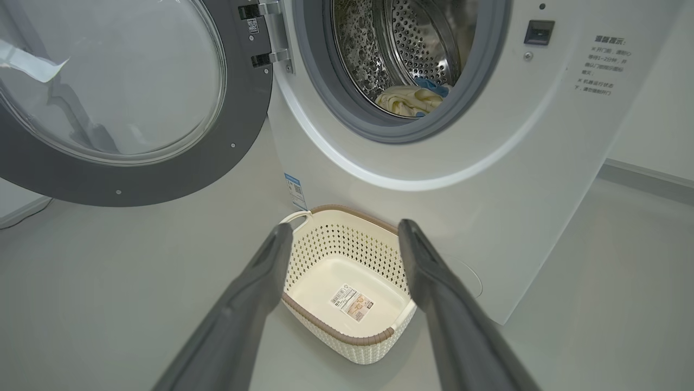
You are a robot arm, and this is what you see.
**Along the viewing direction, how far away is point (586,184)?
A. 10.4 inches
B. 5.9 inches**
A

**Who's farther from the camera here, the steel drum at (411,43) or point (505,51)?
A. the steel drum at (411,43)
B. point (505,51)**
A

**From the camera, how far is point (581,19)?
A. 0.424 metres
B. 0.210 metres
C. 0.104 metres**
B

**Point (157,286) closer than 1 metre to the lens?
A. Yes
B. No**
A

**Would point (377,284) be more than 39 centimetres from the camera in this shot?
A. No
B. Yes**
B

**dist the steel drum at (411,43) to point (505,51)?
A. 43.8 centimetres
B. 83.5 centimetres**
A

